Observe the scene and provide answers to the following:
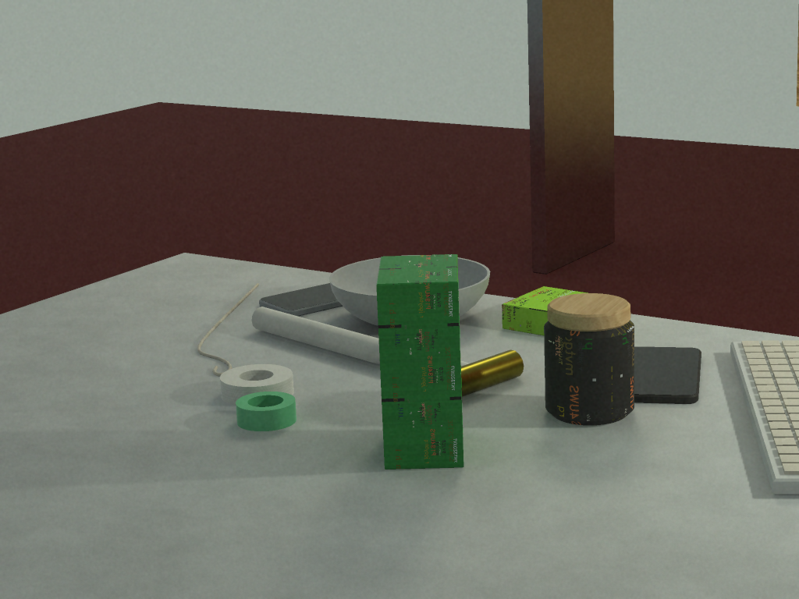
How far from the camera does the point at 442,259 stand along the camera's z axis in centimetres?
140.2

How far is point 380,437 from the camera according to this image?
4.758ft

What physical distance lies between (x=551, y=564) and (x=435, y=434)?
209mm

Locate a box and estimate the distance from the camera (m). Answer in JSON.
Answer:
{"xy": [420, 361], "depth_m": 1.349}

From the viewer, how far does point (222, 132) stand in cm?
703.5

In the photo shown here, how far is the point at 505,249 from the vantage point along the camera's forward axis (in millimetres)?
4903

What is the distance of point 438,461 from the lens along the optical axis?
4.501 feet

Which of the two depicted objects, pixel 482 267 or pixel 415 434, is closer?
pixel 415 434

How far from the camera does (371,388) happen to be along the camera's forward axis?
157.7cm

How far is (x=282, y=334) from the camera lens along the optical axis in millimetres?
1734

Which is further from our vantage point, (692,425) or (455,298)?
(692,425)

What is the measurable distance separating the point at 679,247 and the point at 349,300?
10.589 feet

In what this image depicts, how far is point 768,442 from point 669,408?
145 millimetres

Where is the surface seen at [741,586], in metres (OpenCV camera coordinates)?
(0.232, 0.195, 1.141)

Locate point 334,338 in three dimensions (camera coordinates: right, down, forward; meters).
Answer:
(-0.065, 0.038, 1.673)

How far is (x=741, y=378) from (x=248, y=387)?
17.61 inches

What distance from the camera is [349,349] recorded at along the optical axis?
1.656 m

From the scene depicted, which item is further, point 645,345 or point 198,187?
point 198,187
